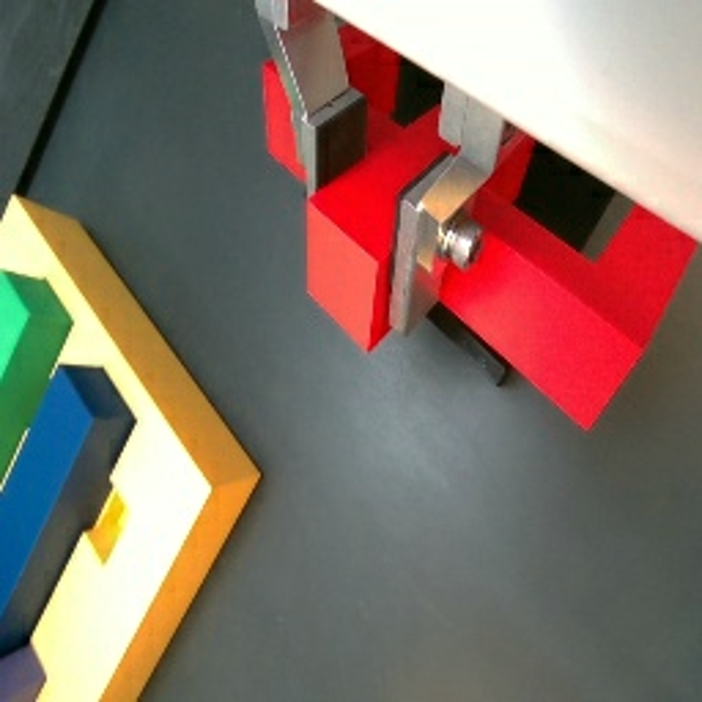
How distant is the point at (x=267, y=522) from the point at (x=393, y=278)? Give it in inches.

7.2 inches

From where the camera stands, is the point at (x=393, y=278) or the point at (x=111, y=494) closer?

The point at (x=393, y=278)

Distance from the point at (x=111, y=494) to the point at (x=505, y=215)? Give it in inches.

10.2 inches

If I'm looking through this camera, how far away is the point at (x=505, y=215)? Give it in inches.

5.8 inches

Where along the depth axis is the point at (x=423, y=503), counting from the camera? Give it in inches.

9.6 inches

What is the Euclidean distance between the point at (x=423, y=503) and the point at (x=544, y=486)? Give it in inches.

2.5 inches

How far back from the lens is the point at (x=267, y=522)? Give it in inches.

10.9 inches

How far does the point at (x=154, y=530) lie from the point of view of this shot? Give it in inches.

9.6 inches

